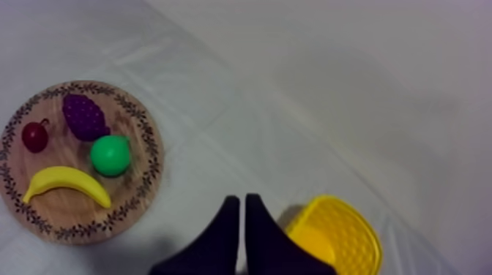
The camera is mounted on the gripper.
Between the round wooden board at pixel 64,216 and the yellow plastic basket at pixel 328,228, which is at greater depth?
yellow plastic basket
